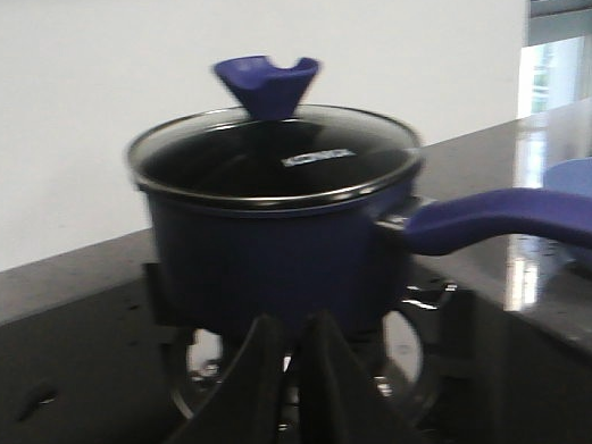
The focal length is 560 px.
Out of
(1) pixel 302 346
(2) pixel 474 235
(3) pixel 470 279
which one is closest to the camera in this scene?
(1) pixel 302 346

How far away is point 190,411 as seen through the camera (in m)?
0.337

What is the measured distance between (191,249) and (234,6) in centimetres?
35.5

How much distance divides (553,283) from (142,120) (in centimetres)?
39.5

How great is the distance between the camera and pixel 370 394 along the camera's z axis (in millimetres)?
79

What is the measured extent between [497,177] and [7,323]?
1.678ft

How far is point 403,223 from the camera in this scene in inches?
10.92

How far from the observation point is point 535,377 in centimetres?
36.0

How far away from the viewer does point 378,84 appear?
693 mm

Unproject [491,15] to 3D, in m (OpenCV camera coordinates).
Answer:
(0.269, -0.285, 0.766)

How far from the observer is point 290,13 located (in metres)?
0.592

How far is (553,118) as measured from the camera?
84.3cm

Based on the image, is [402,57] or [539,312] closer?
[539,312]

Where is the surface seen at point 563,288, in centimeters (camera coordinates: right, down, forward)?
(21.0, 5.2, 44.7)

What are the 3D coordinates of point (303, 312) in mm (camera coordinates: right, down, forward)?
(4, 46, 289)

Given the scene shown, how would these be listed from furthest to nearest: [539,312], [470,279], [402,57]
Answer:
[402,57]
[470,279]
[539,312]

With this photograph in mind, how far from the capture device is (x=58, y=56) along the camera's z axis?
0.484 metres

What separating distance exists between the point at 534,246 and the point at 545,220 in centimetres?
30.3

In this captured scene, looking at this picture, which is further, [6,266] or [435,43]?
[435,43]

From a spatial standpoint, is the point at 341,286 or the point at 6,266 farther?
the point at 6,266

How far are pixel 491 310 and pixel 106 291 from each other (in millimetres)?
307

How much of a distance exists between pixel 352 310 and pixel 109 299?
243 millimetres

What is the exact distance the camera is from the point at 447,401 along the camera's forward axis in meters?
0.345
